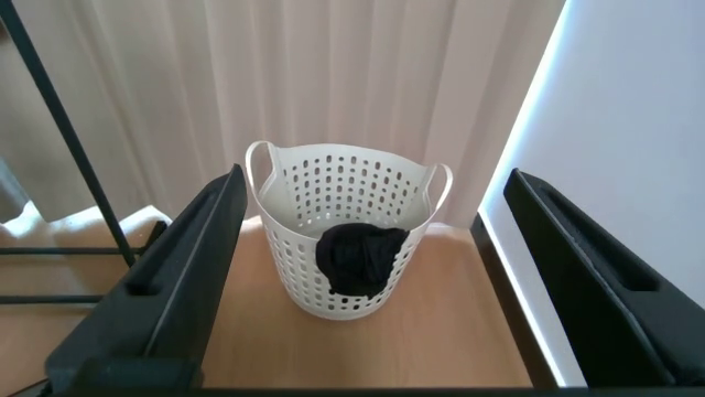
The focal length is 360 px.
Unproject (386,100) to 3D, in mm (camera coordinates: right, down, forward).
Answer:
(89, -241, 892)

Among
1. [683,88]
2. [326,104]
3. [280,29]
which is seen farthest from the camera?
[326,104]

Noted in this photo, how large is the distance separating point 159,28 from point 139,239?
62.2 cm

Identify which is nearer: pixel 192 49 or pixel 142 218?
pixel 192 49

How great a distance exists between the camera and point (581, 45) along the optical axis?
0.728 metres

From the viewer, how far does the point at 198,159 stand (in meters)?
1.065

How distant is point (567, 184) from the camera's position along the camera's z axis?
0.755 meters

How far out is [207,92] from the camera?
34.14 inches

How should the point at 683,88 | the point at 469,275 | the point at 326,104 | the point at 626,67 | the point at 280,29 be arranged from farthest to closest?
the point at 469,275, the point at 326,104, the point at 280,29, the point at 626,67, the point at 683,88

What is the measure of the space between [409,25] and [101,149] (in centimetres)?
86.6

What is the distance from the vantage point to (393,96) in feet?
2.906

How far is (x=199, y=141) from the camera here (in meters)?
1.012

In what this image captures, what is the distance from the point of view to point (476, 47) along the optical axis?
0.812 meters

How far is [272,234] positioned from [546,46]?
0.736 m

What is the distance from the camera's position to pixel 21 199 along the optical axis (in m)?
1.073

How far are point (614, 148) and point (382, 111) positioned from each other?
499 mm

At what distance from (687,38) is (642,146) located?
16.2cm

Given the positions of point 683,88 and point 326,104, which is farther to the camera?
point 326,104

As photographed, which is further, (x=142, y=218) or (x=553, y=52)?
(x=142, y=218)

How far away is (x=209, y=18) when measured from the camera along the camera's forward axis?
74.2 cm

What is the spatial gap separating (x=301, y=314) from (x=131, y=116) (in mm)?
656

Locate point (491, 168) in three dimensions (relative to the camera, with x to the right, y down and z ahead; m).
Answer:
(0.404, -0.083, 1.018)

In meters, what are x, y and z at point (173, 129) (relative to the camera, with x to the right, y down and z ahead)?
(-0.482, -0.184, 0.964)
